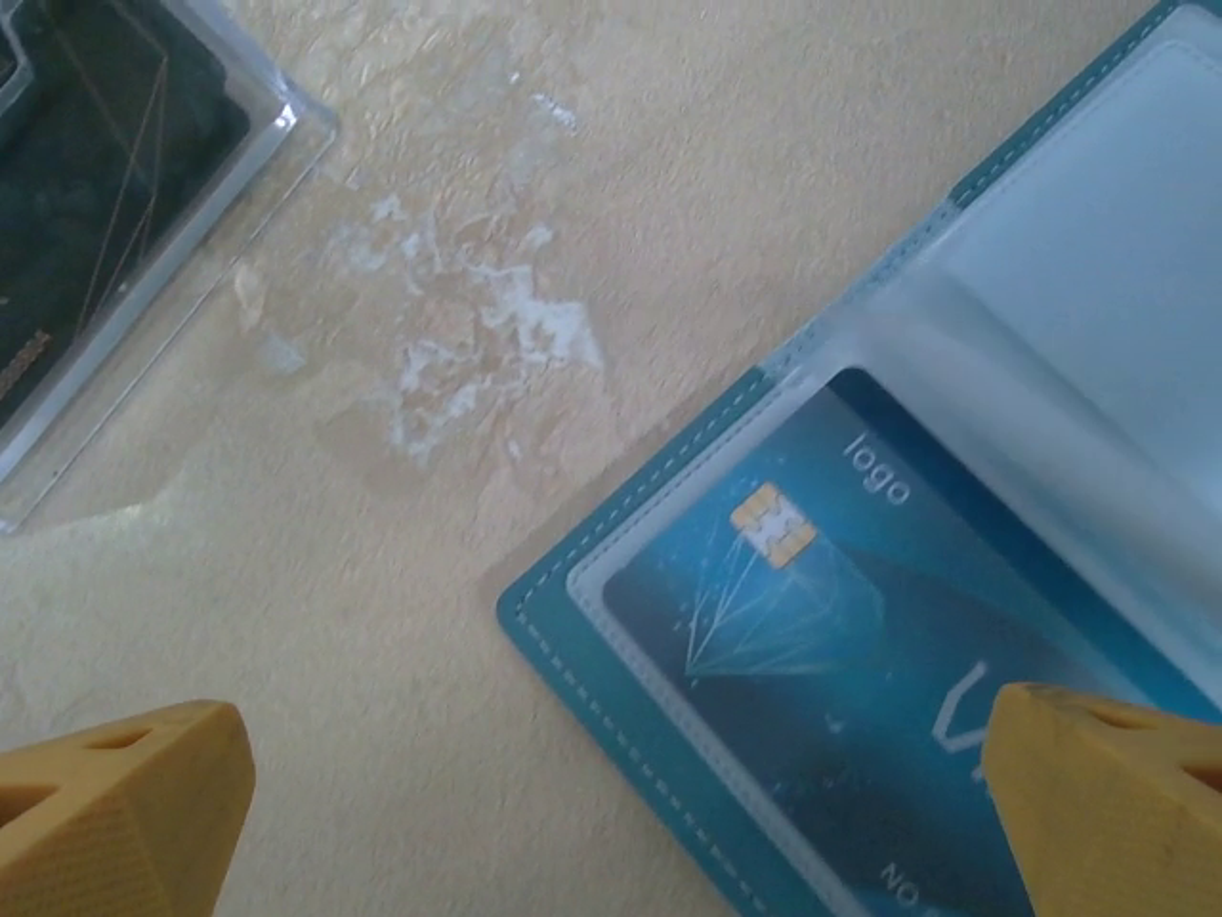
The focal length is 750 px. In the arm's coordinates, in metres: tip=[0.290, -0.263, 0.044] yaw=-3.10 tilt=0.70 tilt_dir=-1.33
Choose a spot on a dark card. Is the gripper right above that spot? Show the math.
Dark card: at (96, 211)
Going straight down, the gripper lands at: (630, 707)
Offset right in the picture ≈ -0.094 m
Offset up in the picture ≈ 0.083 m
Picture right, in the arm's axes = (cos(yaw), sin(yaw)) = (cos(-3.10), sin(-3.10)) = (-0.999, -0.042)
Picture up, in the arm's axes = (-sin(yaw), cos(yaw)) = (0.042, -0.999)
Move = offset right × picture right + offset up × picture up = -0.094 × (-0.999, -0.042) + 0.083 × (0.042, -0.999) = (0.097, -0.079) m
New position = tip + move = (0.290, -0.263) + (0.097, -0.079) = (0.387, -0.342) m
Length of the move = √(0.097² + (-0.079)²) = 0.125 m
Lined up (within 0.02 m)? 0.125 ≥ 0.02, so no
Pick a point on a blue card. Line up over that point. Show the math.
Blue card: at (841, 612)
Going straight down, the gripper lands at: (630, 707)
Offset right in the picture ≈ 0.032 m
Offset up in the picture ≈ 0.015 m
Picture right, in the arm's axes = (cos(yaw), sin(yaw)) = (cos(-3.10), sin(-3.10)) = (-0.999, -0.042)
Picture up, in the arm's axes = (-sin(yaw), cos(yaw)) = (0.042, -0.999)
Move = offset right × picture right + offset up × picture up = 0.032 × (-0.999, -0.042) + 0.015 × (0.042, -0.999) = (-0.031, -0.016) m
New position = tip + move = (0.290, -0.263) + (-0.031, -0.016) = (0.259, -0.279) m
Length of the move = √((-0.031)² + (-0.016)²) = 0.035 m
Lined up to begin with (within 0.02 m)? 0.035 ≥ 0.02, so no
